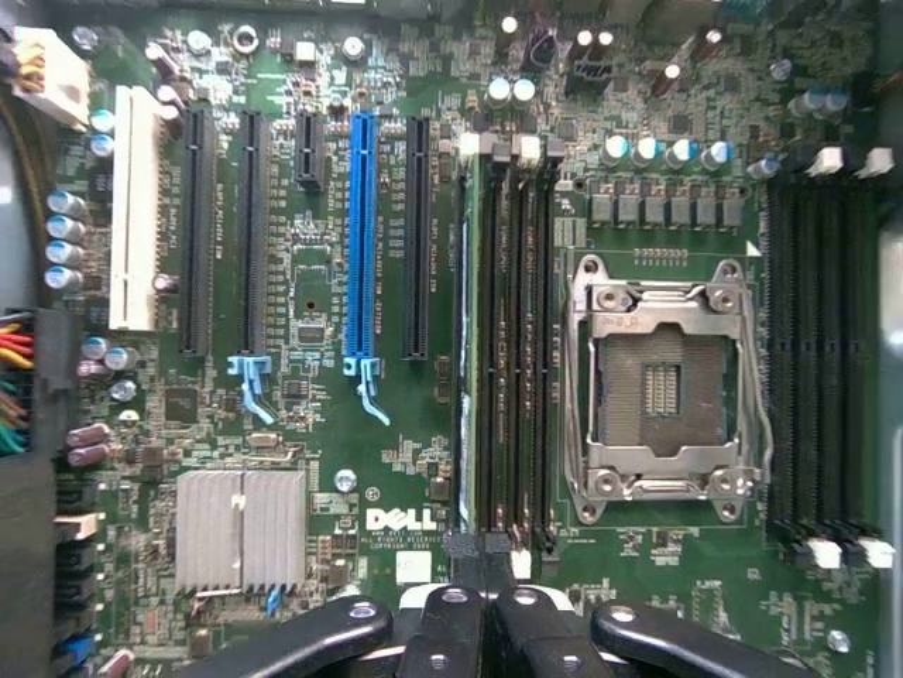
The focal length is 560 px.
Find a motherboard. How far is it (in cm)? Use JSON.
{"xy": [415, 283], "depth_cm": 21.2}
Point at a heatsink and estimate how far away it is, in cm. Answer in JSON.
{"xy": [240, 519], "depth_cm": 20.3}
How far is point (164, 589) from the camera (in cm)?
20.8
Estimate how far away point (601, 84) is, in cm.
21.3
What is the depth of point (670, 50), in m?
0.223
